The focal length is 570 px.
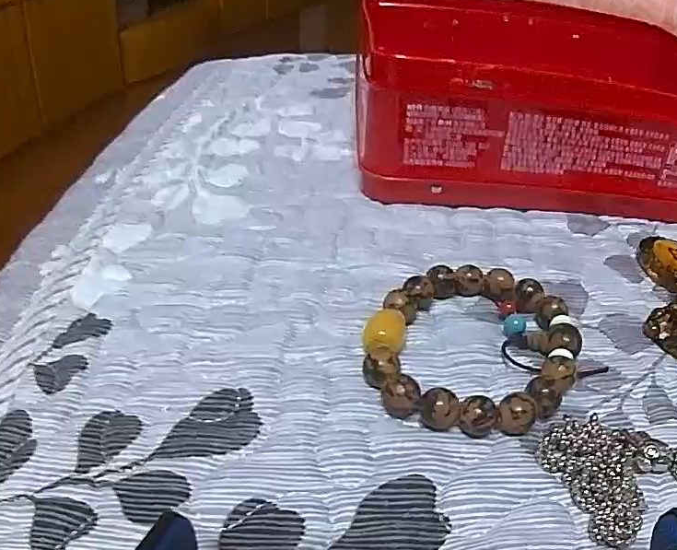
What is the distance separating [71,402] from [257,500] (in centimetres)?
7.1

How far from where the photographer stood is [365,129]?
0.245 m

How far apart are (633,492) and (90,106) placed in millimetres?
1882

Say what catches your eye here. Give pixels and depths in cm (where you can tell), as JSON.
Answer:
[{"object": "brown bead bracelet", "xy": [471, 352]}, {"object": "grey leaf-pattern bedspread", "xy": [259, 297], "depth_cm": 20.2}, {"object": "open red tin box", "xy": [572, 140], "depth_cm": 23.3}, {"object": "wooden cabinet", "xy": [56, 2], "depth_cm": 136.8}, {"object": "silver ball chain", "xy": [609, 472]}]

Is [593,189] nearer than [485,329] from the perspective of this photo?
No

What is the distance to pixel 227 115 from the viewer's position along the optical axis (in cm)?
34.4

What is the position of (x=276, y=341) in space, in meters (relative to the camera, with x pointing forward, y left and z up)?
(0.184, 0.020, -0.021)

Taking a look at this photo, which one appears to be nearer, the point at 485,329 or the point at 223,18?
the point at 485,329

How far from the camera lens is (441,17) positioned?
1.335ft

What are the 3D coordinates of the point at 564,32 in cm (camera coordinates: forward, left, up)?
(40.8, -17.4, 20.4)

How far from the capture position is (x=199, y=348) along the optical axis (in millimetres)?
181

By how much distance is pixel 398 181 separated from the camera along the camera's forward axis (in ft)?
0.819

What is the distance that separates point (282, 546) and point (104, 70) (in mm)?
1856

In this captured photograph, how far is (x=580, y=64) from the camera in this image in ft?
1.385

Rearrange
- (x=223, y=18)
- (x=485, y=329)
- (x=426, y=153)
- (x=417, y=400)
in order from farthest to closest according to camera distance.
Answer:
1. (x=223, y=18)
2. (x=426, y=153)
3. (x=485, y=329)
4. (x=417, y=400)

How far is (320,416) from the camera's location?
0.523ft

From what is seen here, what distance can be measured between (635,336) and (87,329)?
0.199 meters

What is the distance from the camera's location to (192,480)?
0.142 meters
